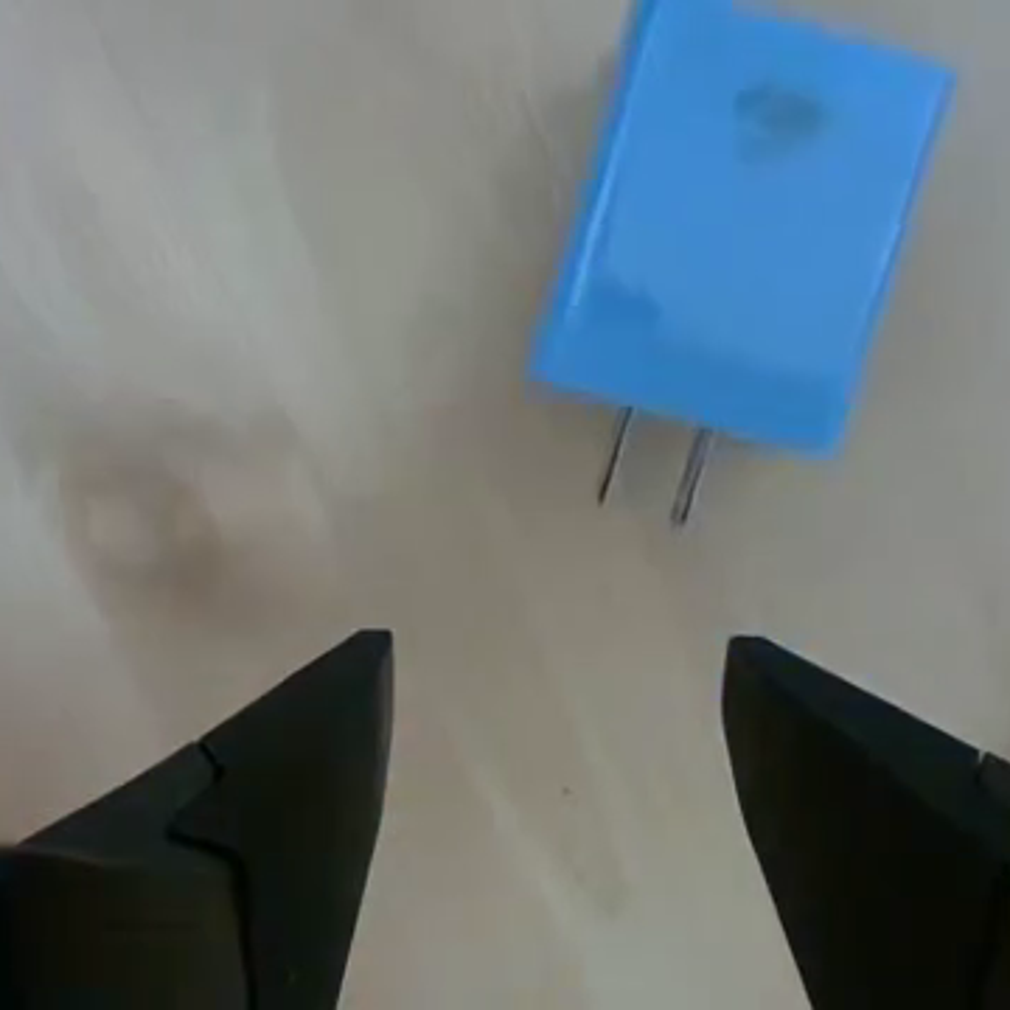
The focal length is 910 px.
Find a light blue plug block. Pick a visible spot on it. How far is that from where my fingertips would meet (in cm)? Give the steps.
Where the fingertips would meet: at (555, 673), depth ≈ 11.0 cm
Light blue plug block: at (744, 225), depth ≈ 12.2 cm
Forward = object depth - fingertip depth = 12.2 - 11.0 = 1.2 cm
Right of the fingertips ≈ 2.7 cm
Down from the fingertips ≈ -5.8 cm
Straight-line distance = √(forward² + right² + down²) = √(1.2² + 2.7² + (-5.8)²) = 6.5 cm
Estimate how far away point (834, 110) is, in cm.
12.0
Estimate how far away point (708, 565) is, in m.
0.158
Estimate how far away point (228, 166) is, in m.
0.149
